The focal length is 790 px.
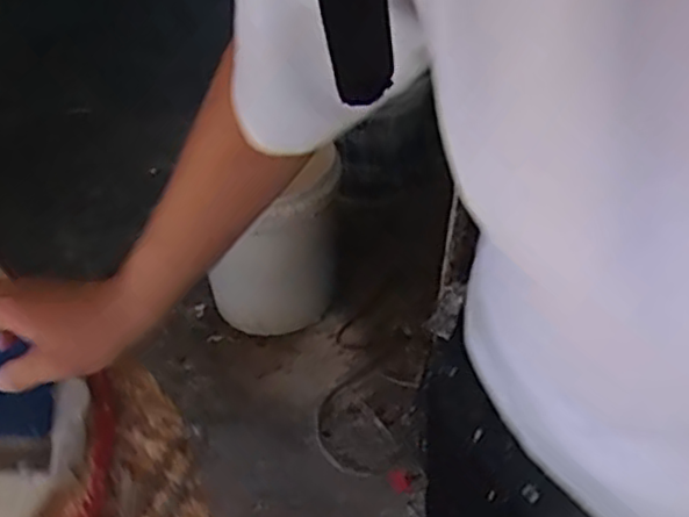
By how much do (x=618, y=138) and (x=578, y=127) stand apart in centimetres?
1.2

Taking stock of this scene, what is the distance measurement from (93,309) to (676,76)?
13.39 inches

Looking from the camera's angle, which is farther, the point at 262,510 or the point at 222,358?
the point at 222,358

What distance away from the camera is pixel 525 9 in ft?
0.740

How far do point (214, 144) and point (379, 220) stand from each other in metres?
1.189

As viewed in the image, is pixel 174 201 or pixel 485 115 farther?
pixel 174 201

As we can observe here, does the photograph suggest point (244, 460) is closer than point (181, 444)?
No

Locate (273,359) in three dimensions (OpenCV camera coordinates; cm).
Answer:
(-14.0, 19.8, 154.2)

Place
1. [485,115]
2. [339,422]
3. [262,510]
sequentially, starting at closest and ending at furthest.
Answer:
[485,115] → [262,510] → [339,422]

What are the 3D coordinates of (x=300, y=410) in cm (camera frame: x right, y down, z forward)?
(-8.2, 27.9, 144.4)

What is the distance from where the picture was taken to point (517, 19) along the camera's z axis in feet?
0.749

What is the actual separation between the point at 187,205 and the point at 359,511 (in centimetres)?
94.2

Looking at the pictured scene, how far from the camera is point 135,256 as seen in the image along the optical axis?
17.88 inches

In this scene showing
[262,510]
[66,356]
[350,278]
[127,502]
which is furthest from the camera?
[350,278]

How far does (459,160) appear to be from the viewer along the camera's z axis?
0.962 feet

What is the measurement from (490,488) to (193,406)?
1015 mm

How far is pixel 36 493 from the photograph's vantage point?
1.670ft

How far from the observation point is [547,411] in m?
0.446

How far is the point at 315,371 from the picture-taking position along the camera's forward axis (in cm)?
151.9

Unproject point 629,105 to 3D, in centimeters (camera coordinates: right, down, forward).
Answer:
(7.8, -4.2, 22.7)

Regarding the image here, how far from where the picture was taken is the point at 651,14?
209mm

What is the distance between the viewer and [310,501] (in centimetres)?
129.1

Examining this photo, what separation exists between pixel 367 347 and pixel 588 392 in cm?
118.1
